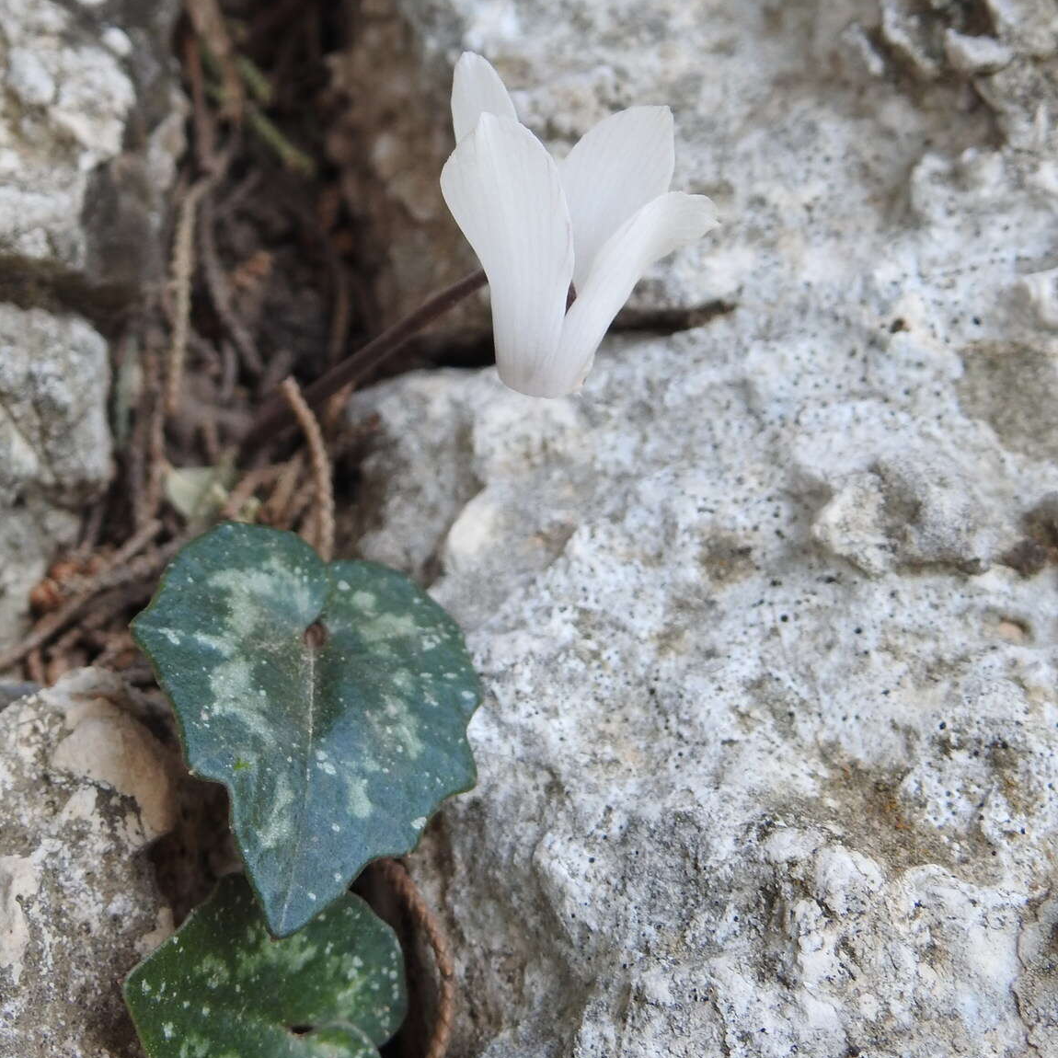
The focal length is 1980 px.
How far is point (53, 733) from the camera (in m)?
0.22
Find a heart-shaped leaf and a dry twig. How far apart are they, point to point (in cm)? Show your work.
Heart-shaped leaf: at (310, 705), depth ≈ 21.5 cm
Dry twig: at (442, 1019), depth ≈ 21.0 cm
Difference across the image ≈ 3.5 cm
Depth difference = 21.5 − 21.0 = 0.5 cm
Straight-line distance = √(difference across the image² + depth difference²) = √(3.5² + 0.5²) = 3.5 cm
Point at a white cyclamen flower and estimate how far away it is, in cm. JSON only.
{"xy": [561, 224], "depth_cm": 20.5}
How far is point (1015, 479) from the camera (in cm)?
22.0
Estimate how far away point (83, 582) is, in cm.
24.3
